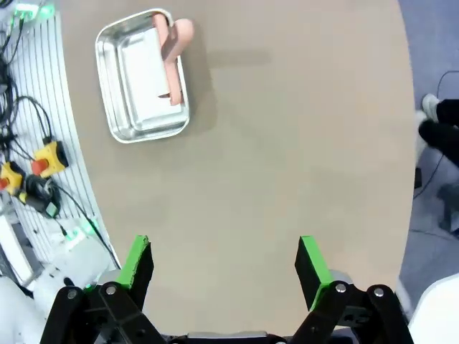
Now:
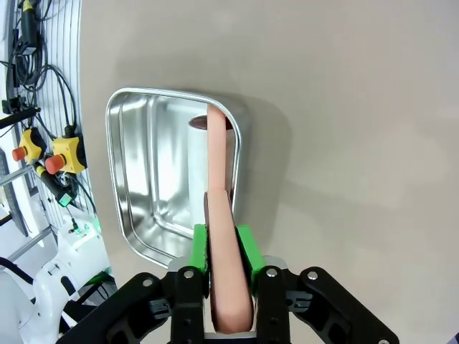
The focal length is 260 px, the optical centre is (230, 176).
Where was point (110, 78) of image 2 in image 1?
[89, 49]
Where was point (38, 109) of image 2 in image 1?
[15, 135]
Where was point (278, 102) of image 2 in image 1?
[189, 17]
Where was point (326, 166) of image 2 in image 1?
[226, 37]
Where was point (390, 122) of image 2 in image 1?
[249, 3]
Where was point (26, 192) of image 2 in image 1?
[11, 233]
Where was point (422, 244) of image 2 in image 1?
[311, 59]
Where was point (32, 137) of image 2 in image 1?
[11, 167]
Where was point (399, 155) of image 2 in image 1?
[263, 15]
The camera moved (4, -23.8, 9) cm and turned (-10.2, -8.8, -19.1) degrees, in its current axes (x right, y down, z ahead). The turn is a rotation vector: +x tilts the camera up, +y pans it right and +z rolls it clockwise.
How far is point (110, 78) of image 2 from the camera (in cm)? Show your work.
Match in image 1: (89, 49)
Lens distortion: too large to triangulate
Depth: about 26.1 cm
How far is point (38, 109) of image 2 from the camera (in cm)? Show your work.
Match in image 1: (15, 135)
Lens distortion: too large to triangulate
Depth: about 51.7 cm
